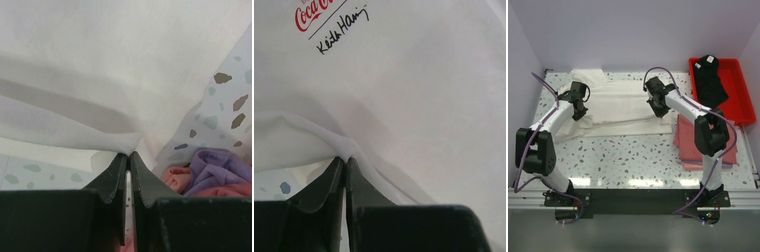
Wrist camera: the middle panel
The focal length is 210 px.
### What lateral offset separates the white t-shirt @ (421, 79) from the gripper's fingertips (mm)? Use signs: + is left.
-82

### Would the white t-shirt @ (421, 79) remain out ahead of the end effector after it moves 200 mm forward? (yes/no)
no

